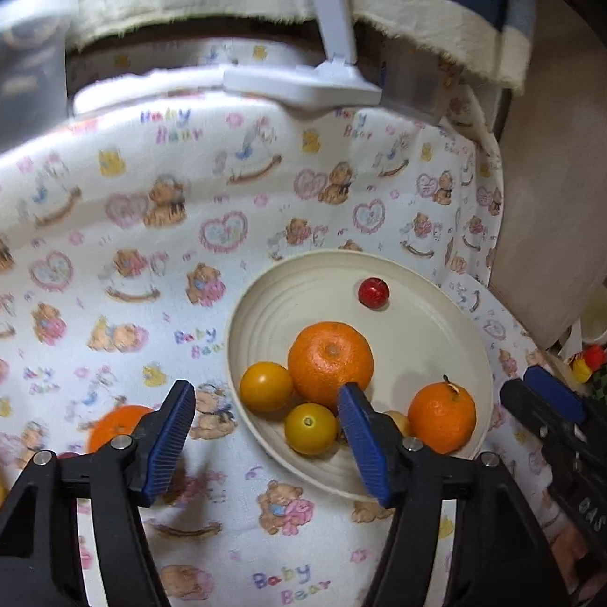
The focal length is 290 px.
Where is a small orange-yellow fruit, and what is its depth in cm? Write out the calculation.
Pixel: (265, 387)
Edge pixels: (239, 388), (293, 388)
Apparent size = 293 − 239 = 54 px
True size ≈ 2.9 cm
Depth = focal length × true size / apparent size = 290 × 2.9 / 54 = 15.6 cm
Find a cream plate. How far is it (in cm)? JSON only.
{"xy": [443, 327], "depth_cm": 20.6}
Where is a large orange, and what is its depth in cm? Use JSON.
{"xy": [330, 364], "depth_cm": 14.5}
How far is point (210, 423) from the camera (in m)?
0.161
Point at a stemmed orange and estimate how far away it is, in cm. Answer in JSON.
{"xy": [443, 417], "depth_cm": 12.9}
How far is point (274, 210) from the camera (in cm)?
20.4
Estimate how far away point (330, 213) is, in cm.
22.3
